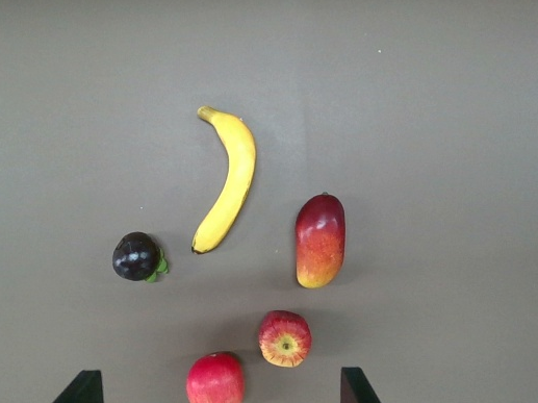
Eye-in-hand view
If the dark purple round fruit at [135, 256] were pushed to the right in the image, would it end up nearer the photo's centre?
yes
Measuring each object's horizontal distance from the right edge of the image, which is farther, the dark purple round fruit at [135, 256] or the mango?
the dark purple round fruit
Would an arrow drawn from the gripper pointing toward the apple aim to the left or right?
right
If the gripper slid straight sideways into the mango, which side of the mango, as the camera sees it, would take the hit, right or left?
left
Would a line sliding down from the top of the photo reach the apple before the dark purple round fruit at [135, 256]?
no
